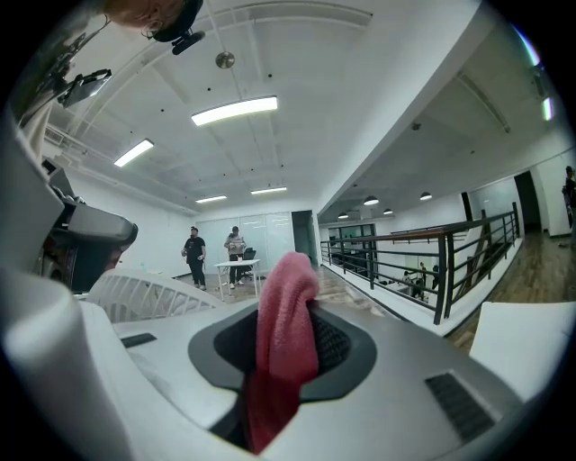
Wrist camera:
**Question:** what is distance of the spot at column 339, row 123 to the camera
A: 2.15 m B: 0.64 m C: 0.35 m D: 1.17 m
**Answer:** A

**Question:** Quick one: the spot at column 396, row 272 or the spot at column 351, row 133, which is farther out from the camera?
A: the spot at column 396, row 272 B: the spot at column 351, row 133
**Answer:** A

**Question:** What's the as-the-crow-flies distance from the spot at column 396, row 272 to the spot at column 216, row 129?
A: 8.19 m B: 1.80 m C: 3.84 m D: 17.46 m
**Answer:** A

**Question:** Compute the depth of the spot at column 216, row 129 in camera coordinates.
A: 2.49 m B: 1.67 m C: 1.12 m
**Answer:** A

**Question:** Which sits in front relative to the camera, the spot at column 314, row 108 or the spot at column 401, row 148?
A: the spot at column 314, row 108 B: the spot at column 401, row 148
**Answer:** A

